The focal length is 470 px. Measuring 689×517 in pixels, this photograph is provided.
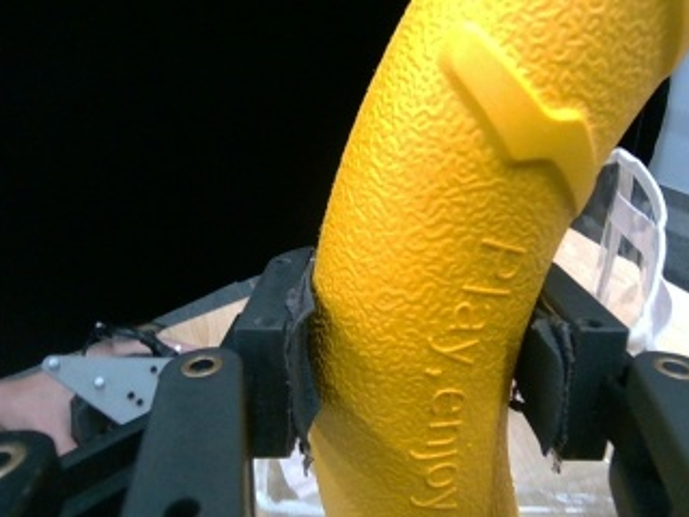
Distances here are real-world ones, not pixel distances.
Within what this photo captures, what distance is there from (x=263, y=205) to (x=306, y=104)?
31.8cm

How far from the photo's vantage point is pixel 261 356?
7.4cm

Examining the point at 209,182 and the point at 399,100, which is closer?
the point at 399,100

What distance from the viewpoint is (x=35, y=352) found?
1302 millimetres

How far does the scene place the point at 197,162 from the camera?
1.159m

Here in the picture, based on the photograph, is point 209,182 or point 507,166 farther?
point 209,182

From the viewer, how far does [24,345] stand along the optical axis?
128.3 centimetres

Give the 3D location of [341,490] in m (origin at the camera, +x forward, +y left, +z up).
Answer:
(0.089, 0.000, -0.044)

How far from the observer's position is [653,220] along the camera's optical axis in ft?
1.036

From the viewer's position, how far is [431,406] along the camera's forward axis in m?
0.076

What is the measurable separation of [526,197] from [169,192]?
121.5 cm

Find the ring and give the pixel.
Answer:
(453,248)

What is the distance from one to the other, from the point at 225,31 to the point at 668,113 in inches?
57.29

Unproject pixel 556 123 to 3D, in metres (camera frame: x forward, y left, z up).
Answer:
(0.060, -0.028, 0.018)

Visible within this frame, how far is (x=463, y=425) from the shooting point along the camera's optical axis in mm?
78

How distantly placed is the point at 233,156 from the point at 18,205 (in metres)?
0.486

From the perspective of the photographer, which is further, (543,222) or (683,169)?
(683,169)

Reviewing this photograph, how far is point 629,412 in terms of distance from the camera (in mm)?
67
